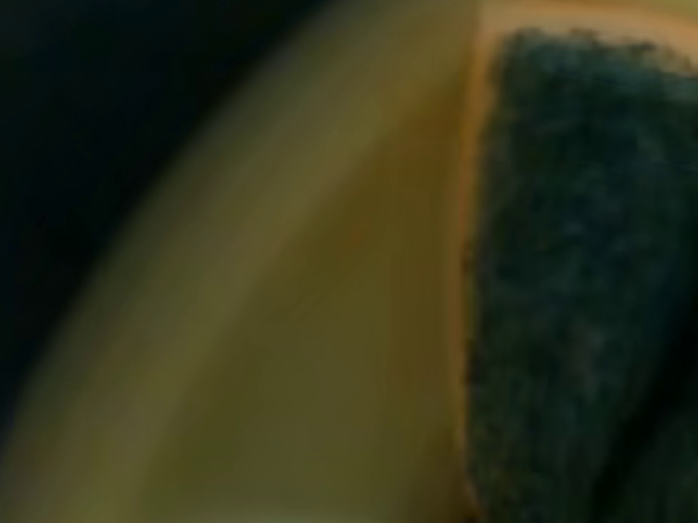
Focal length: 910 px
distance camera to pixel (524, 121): 8.7cm
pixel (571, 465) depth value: 7.9cm
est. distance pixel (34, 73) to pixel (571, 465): 5.7cm
